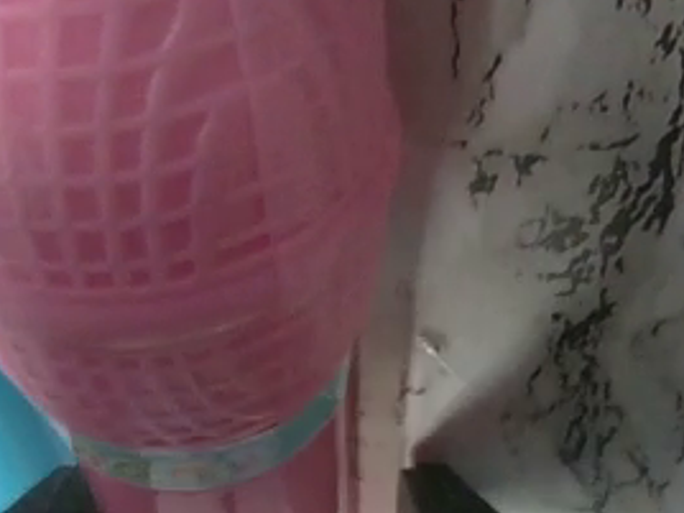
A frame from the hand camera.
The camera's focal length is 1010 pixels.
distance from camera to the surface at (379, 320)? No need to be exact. It's 0.13 m away.
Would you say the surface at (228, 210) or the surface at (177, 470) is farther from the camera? That would be the surface at (177, 470).
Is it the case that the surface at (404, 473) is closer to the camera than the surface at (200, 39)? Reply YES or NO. NO.
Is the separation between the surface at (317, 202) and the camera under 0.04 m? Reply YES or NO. NO.
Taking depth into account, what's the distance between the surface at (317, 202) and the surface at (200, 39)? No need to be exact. I'd say 0.02 m.
